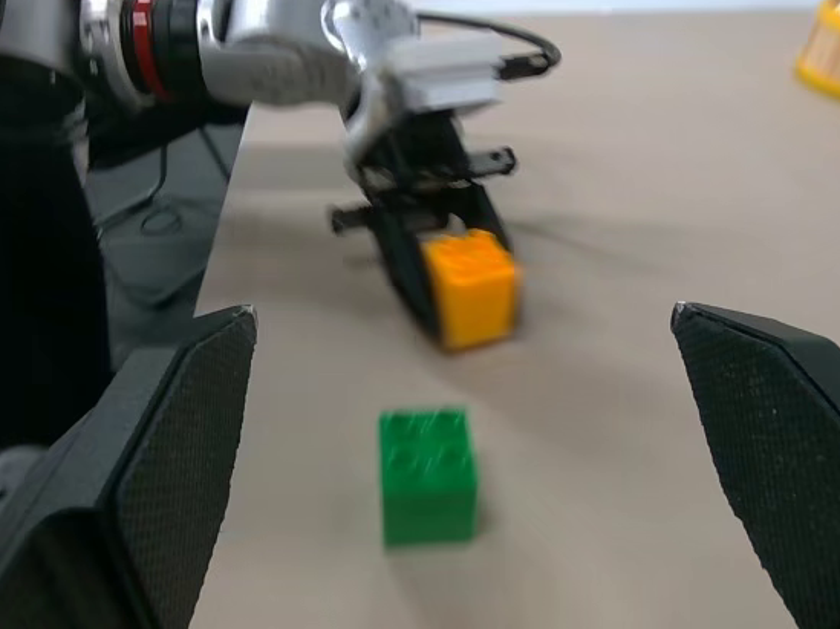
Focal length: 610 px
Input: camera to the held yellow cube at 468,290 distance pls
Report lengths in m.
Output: 0.250 m.
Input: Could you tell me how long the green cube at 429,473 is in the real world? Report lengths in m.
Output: Approximately 0.044 m.
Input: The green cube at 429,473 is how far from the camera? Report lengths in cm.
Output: I'd estimate 18.1 cm.
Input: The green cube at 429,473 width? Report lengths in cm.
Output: It's about 2.9 cm across.
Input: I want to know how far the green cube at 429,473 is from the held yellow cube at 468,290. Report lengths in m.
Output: Around 0.088 m.
